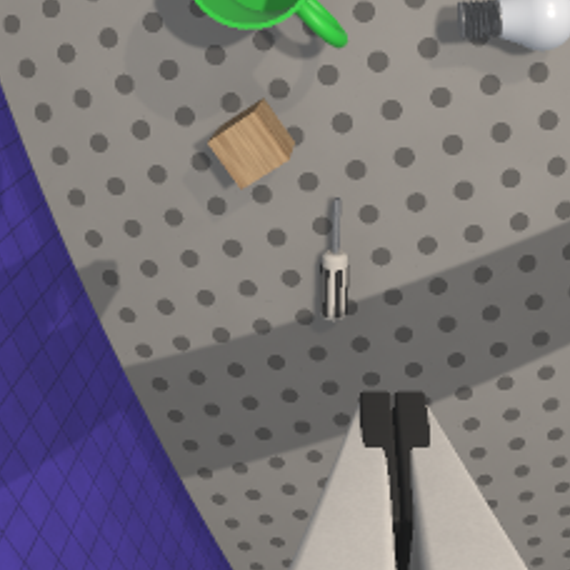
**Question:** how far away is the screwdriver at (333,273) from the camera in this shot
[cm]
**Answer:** 51.2 cm

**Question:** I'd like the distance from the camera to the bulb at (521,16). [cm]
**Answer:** 39.2 cm

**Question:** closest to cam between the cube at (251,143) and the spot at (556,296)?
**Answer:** the cube at (251,143)

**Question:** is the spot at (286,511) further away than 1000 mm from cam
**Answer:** no

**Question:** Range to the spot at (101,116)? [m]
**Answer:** 0.495 m

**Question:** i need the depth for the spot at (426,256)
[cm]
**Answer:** 51.9 cm

